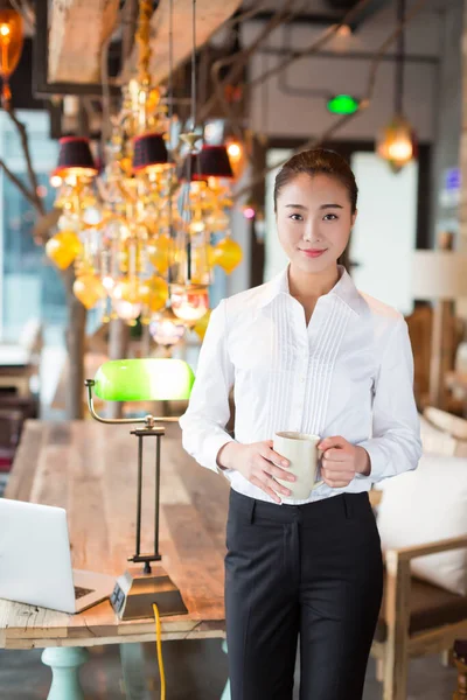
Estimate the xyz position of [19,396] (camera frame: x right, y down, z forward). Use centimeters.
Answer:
(-164, 35, 687)

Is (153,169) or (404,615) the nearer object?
(404,615)

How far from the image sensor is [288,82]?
999 cm

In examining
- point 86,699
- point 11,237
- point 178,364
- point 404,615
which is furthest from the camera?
point 11,237

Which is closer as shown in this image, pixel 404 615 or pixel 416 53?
pixel 404 615

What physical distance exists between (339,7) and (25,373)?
16.7 ft

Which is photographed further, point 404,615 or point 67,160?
point 67,160

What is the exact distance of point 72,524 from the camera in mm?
2801

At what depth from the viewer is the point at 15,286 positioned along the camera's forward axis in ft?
42.7

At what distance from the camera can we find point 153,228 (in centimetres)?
347

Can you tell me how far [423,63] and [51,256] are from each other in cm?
767

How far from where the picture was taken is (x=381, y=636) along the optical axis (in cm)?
264

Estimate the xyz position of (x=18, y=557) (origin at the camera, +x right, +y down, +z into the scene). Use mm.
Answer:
(-473, 455, 1972)

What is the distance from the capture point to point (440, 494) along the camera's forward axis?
9.72ft

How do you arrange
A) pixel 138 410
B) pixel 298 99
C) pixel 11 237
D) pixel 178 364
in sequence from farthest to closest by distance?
1. pixel 11 237
2. pixel 298 99
3. pixel 138 410
4. pixel 178 364

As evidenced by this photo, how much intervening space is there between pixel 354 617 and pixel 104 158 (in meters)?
4.44

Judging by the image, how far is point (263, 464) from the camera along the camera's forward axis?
61.5 inches

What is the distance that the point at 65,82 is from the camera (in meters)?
3.92

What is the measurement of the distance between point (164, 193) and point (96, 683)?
1.89 metres

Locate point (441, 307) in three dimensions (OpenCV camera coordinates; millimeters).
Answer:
(1476, -302, 6363)

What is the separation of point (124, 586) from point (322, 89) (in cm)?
880

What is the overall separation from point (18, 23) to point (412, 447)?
112 inches

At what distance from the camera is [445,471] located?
2996 mm
